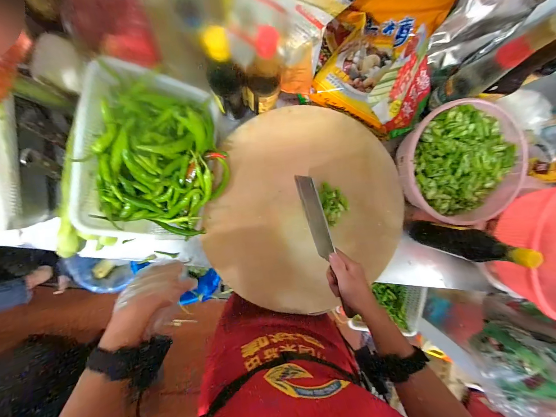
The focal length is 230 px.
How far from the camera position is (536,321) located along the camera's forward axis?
0.61m

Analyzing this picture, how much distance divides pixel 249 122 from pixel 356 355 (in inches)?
20.28

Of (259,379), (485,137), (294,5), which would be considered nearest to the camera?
(259,379)

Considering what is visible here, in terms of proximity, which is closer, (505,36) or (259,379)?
(259,379)

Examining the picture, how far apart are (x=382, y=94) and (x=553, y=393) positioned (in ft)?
2.48

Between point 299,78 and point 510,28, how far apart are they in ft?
1.39

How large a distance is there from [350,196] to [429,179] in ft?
0.53

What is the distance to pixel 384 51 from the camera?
487 millimetres

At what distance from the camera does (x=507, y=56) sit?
1.249 feet

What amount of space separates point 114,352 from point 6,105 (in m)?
0.46

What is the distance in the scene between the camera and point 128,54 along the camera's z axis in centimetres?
46.7

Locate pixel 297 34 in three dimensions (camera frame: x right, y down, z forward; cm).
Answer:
(4.2, -36.4, 48.8)

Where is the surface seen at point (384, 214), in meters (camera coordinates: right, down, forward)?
(0.251, 0.013, 0.550)

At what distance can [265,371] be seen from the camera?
0.34m

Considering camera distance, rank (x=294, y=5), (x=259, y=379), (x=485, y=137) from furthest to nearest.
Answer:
(x=485, y=137) > (x=294, y=5) > (x=259, y=379)

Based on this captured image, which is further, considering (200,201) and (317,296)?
(317,296)

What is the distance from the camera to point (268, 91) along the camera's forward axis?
0.42m

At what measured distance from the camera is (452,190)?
1.624 ft

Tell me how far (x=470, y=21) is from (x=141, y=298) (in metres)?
0.75

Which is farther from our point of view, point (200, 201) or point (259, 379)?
point (200, 201)

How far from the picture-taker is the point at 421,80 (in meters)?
0.49

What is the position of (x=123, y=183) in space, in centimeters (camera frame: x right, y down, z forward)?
(-29.0, -4.7, 43.8)

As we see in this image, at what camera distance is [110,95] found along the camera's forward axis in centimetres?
41.2
